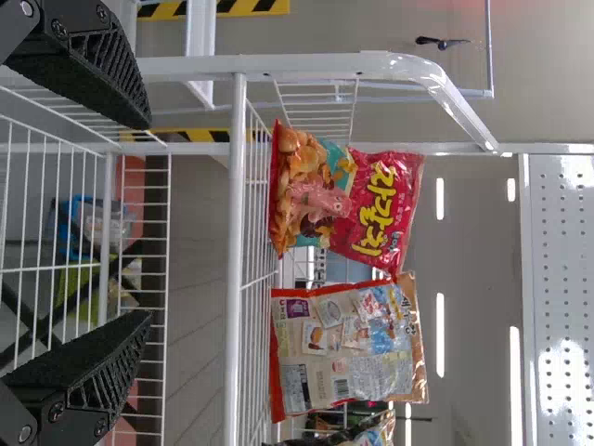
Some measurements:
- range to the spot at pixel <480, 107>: 152 cm
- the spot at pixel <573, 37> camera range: 150 cm
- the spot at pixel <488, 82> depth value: 152 cm
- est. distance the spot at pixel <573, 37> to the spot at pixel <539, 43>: 13 cm
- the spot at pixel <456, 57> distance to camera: 155 cm
